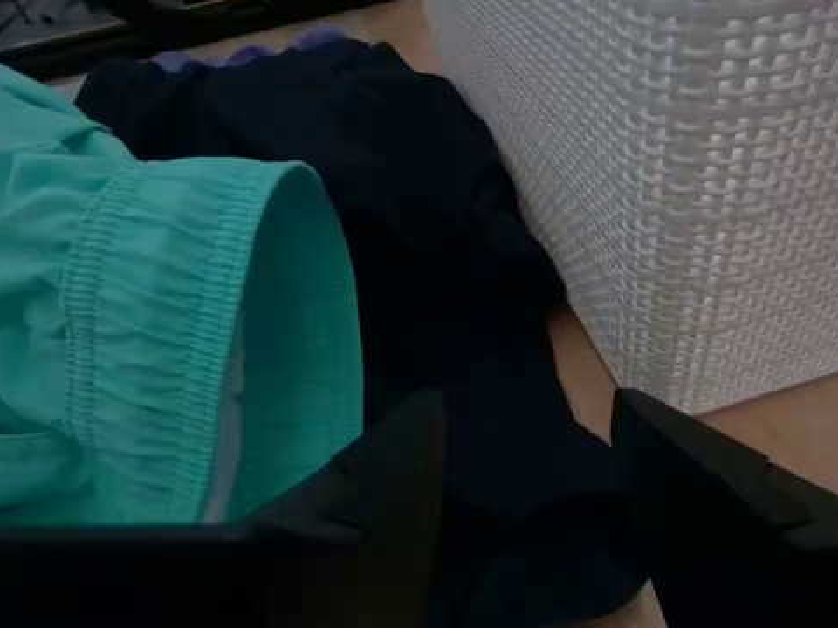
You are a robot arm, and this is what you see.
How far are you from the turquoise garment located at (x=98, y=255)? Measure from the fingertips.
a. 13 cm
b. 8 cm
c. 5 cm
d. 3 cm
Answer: a
